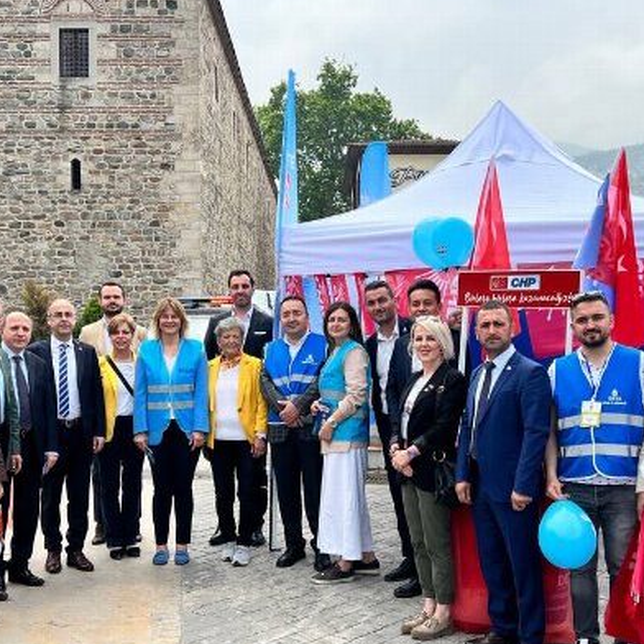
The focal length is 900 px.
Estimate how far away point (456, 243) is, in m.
6.03
